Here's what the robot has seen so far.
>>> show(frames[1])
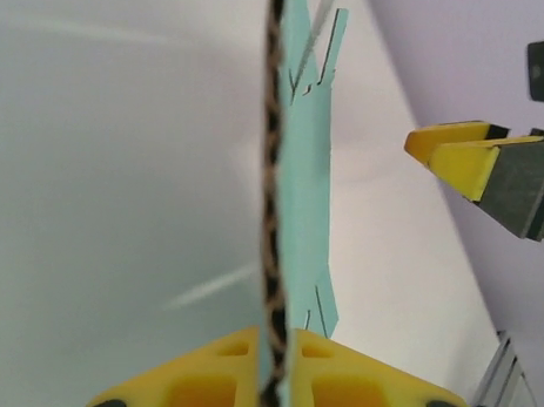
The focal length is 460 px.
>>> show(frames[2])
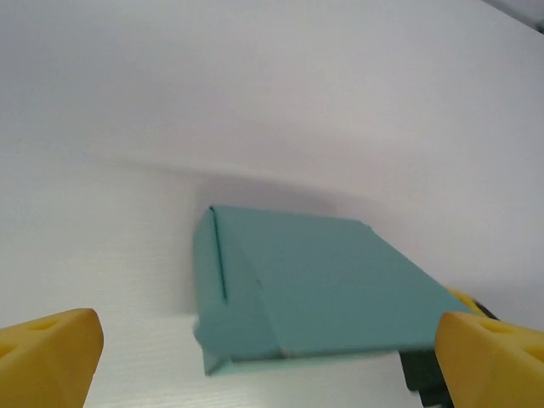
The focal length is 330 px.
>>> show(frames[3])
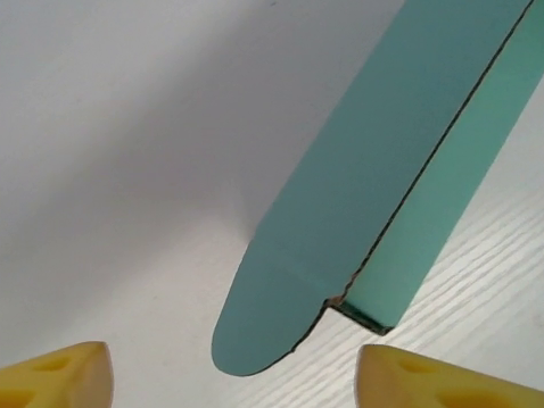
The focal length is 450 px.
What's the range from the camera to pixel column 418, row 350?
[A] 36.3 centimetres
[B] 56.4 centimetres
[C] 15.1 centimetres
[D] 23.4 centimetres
D
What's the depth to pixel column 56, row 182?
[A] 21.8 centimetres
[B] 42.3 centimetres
A
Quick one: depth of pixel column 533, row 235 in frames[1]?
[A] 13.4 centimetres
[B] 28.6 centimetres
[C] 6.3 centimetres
B
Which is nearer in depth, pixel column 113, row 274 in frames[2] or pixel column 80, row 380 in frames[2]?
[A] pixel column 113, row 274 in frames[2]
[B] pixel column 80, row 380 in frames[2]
B
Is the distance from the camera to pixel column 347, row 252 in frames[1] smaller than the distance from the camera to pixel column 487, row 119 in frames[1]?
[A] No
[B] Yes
B
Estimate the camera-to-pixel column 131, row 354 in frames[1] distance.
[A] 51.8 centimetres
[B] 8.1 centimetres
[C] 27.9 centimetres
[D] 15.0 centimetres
C
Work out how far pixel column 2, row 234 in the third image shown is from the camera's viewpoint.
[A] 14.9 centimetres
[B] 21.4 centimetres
B
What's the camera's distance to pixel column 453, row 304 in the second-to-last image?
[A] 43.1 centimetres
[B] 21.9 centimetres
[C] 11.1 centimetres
B
